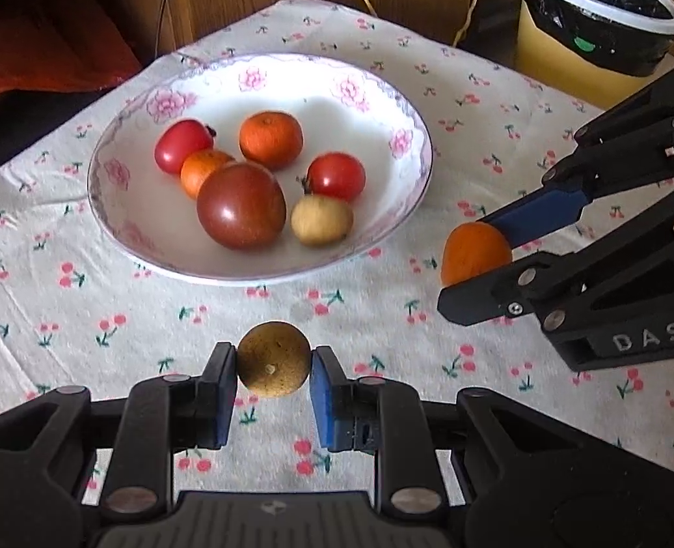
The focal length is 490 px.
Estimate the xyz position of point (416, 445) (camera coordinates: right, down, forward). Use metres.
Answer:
(0.014, 0.029, 0.079)

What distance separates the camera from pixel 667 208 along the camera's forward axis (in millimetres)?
113

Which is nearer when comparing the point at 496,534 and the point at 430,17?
the point at 496,534

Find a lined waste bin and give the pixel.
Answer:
(594,19)

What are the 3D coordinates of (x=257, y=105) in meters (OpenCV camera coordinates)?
(-0.049, -0.107, 0.293)

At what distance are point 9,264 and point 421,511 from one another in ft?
0.82

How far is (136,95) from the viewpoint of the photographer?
303mm

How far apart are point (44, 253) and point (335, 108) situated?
7.53 inches

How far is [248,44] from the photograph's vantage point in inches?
13.76

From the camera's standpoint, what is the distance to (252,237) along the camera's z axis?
21.2 centimetres

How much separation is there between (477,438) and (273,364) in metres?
0.08

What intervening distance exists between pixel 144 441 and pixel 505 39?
814 mm

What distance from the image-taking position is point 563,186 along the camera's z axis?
0.17 metres

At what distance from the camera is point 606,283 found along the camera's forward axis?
0.12 meters

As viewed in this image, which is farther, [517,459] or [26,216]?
[26,216]

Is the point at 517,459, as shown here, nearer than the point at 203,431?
Yes

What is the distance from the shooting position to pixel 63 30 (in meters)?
0.39

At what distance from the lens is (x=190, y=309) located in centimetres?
21.7
